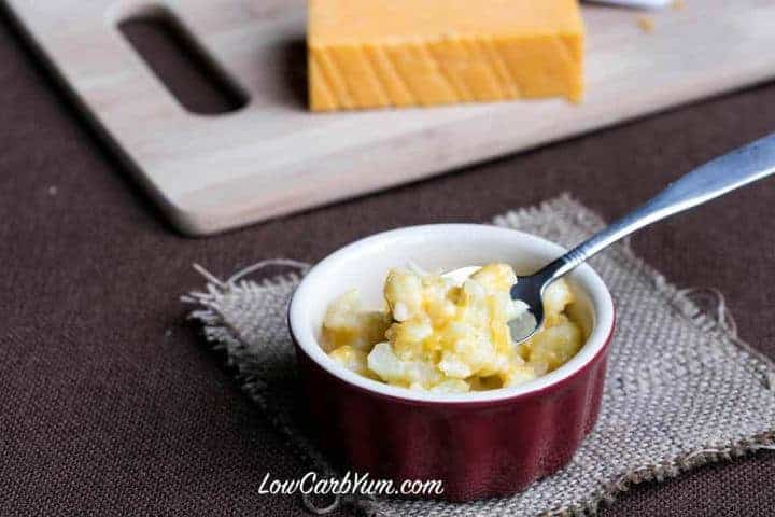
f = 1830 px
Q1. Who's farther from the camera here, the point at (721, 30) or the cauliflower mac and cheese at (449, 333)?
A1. point at (721, 30)

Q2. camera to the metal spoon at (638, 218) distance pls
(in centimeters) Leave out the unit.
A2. 54.1

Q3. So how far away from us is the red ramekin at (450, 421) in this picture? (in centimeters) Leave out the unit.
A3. 48.4

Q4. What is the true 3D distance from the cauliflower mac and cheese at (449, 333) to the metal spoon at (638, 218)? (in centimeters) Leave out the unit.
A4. 8.4

